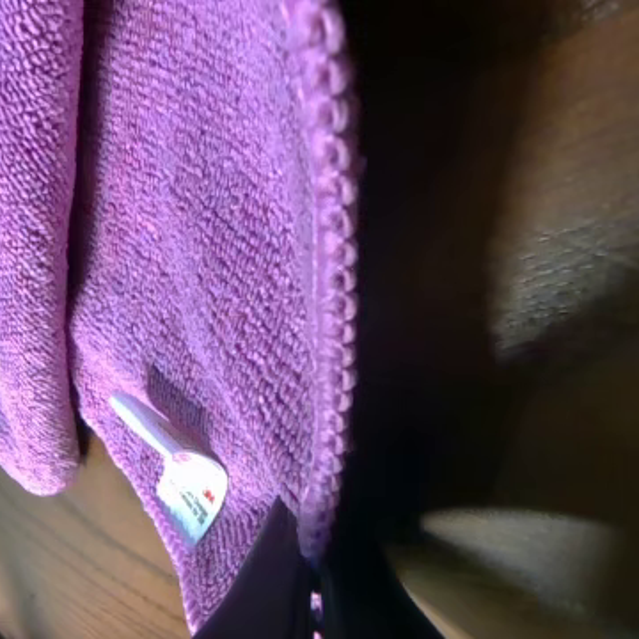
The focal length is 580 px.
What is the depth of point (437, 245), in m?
0.07
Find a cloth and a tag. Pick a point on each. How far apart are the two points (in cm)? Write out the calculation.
Cloth: at (130, 126), depth ≈ 10.6 cm
Tag: at (194, 478), depth ≈ 12.1 cm
Difference across the image ≈ 6.9 cm
Depth difference = 12.1 − 10.6 = 1.5 cm
Straight-line distance = √(difference across the image² + depth difference²) = √(6.9² + 1.5²) = 7.1 cm
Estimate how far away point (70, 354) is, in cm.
15.3
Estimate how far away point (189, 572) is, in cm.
13.3
